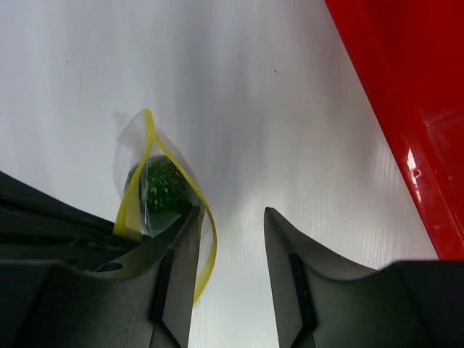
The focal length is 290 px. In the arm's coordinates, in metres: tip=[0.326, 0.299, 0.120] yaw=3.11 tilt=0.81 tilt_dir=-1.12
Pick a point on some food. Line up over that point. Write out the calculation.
Food: at (163, 190)
Going straight down, the gripper lands at: (287, 180)
Offset right in the image ≈ -0.025 m
Offset up in the image ≈ 0.016 m, after correcting for the viewing angle (in raw pixels, the point is below the landing spot)
Image right, in the arm's axes = (cos(yaw), sin(yaw)) = (cos(3.11), sin(3.11)) = (-1.000, 0.032)
Image up, in the arm's axes = (-sin(yaw), cos(yaw)) = (-0.032, -1.000)
Move = offset right × image right + offset up × image up = -0.025 × (-1.000, 0.032) + 0.016 × (-0.032, -1.000) = (0.024, -0.017) m
Target = tip + move = (0.326, 0.299) + (0.024, -0.017) = (0.350, 0.282) m
Distance to move = √(0.024² + (-0.017)²) = 0.029 m
Lined up before the move (within 0.02 m)? 0.029 ≥ 0.02, so no
